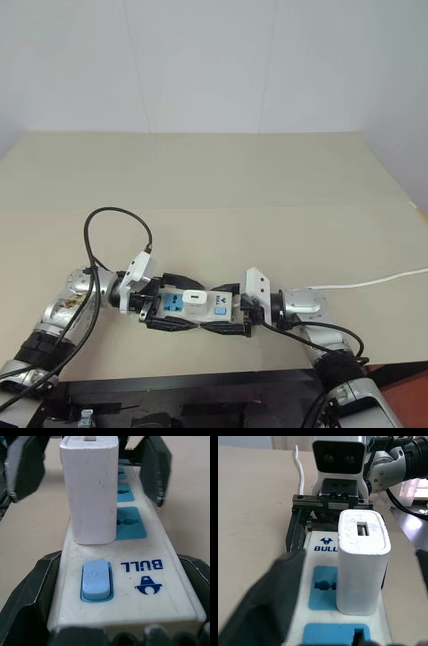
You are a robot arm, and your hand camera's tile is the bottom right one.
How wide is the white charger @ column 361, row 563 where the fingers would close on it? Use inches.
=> 0.9in
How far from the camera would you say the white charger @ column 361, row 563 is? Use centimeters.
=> 8.1cm
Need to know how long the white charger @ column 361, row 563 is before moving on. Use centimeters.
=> 6.4cm
